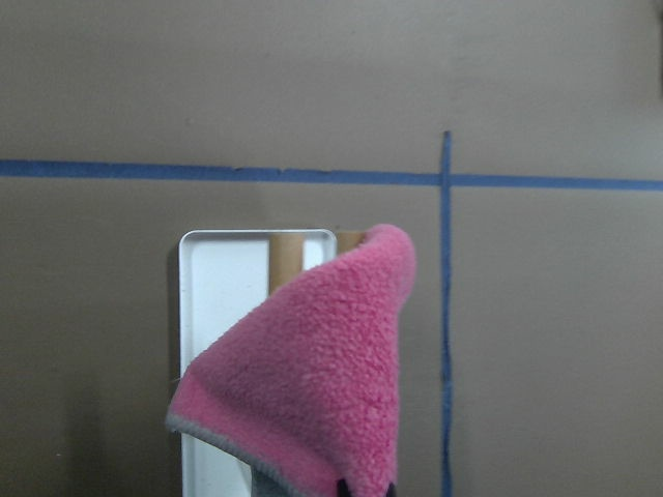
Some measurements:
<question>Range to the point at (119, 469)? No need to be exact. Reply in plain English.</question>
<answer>31 cm or so.</answer>
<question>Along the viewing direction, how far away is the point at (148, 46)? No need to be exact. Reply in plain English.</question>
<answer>About 31 cm.</answer>
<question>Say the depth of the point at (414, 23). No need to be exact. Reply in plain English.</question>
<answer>Depth: 37 cm.</answer>
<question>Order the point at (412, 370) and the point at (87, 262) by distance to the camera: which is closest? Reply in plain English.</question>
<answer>The nearer one is the point at (87, 262).</answer>
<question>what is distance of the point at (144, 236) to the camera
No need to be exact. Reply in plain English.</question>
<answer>31 cm from the camera.</answer>
